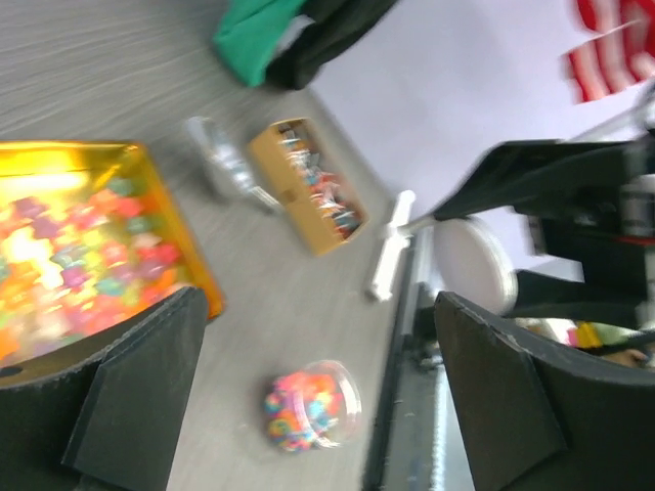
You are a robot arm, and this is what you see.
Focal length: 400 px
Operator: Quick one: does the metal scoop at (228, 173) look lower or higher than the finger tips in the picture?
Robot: Higher.
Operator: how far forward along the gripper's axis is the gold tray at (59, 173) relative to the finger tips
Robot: ~177 mm.
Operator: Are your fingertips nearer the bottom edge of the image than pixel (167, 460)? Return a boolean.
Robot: False.
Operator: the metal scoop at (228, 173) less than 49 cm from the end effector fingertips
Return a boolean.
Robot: True
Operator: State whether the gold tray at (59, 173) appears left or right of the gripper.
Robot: Left.
